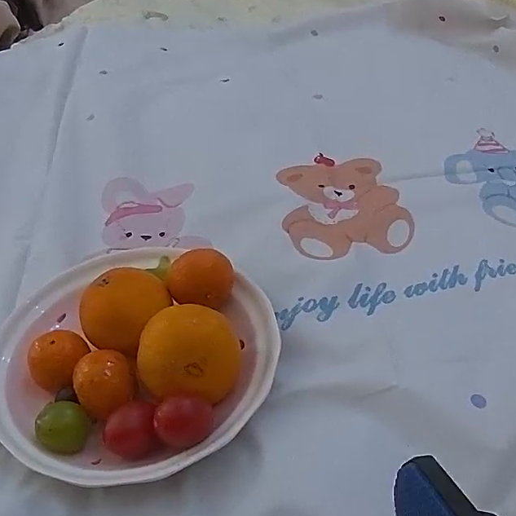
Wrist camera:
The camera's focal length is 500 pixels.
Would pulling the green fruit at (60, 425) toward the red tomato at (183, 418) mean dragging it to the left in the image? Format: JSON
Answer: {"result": "no"}
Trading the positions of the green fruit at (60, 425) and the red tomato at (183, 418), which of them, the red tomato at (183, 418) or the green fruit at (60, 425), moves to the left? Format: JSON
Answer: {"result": "the red tomato"}
